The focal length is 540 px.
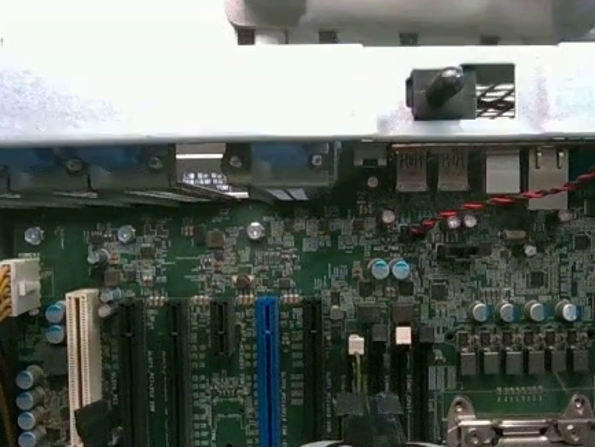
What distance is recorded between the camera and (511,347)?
0.245 metres

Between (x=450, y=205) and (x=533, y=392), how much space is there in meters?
0.097

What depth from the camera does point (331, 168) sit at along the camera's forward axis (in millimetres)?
140

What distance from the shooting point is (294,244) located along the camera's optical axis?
0.250 meters

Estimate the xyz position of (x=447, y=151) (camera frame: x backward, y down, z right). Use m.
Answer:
(-0.225, -0.030, 0.063)

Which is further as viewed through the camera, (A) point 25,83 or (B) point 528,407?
(B) point 528,407

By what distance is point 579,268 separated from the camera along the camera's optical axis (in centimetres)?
24.4

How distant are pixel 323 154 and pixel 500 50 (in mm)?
54

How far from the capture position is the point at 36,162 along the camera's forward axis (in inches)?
5.41

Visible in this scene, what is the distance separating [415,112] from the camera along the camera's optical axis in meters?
0.097

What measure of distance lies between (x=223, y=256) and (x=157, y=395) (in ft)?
0.235

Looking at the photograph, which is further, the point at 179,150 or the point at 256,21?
the point at 256,21

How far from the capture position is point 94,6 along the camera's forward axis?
10.35 inches

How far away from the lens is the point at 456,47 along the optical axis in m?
0.098

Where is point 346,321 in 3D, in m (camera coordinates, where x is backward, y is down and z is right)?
(-0.248, 0.045, 0.023)

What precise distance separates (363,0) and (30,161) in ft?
0.591

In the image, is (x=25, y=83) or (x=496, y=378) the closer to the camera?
(x=25, y=83)
